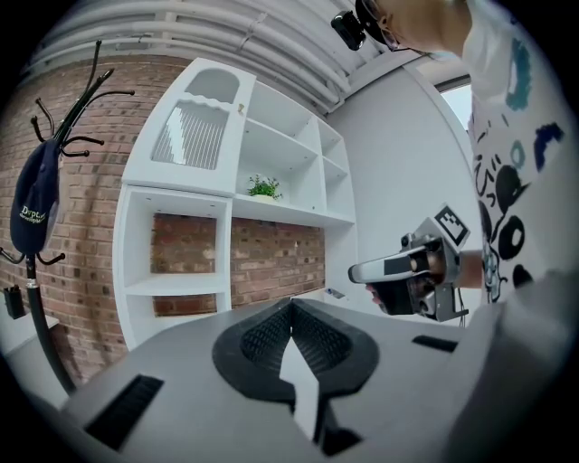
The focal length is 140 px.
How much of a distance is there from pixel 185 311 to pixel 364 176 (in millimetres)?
1490

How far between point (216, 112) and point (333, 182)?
78.5 centimetres

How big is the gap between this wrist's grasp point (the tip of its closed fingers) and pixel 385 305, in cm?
15.9

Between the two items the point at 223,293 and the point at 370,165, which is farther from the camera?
the point at 370,165

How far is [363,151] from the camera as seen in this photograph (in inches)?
40.86

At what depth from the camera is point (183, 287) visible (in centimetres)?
29.6

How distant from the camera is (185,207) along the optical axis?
37.3 centimetres

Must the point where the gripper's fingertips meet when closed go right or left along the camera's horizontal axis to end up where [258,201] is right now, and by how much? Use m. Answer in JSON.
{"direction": "left", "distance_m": 0.106}

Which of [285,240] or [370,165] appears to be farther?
[370,165]

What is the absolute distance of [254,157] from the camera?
25.71 inches

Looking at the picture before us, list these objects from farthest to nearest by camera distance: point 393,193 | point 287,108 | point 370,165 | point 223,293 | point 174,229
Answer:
point 370,165, point 393,193, point 287,108, point 174,229, point 223,293

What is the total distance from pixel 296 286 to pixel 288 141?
0.822m

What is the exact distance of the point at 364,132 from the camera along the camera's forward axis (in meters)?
1.023

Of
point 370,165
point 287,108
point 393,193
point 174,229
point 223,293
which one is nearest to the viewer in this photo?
point 223,293

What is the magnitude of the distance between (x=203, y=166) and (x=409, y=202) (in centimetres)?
114.8

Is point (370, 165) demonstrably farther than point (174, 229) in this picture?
Yes

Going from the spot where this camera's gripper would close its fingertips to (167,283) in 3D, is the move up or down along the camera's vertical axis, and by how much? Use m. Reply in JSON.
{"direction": "down", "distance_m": 0.101}

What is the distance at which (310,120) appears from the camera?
2.326ft

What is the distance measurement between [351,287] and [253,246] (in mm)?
632

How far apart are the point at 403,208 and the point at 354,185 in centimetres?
46.7

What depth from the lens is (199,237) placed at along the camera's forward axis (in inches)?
21.81

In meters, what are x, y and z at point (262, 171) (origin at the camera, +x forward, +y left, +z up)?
(0.704, 0.144, 0.323)

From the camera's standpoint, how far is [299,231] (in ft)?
2.992

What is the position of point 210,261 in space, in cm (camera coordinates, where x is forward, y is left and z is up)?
(57.2, 36.4, -14.6)

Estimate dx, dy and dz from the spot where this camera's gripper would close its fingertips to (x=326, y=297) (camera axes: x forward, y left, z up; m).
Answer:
(0.671, -0.221, -0.368)

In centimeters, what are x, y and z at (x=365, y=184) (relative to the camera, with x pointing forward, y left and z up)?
(102.4, -64.2, 38.9)

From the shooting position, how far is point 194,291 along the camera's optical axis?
0.945ft
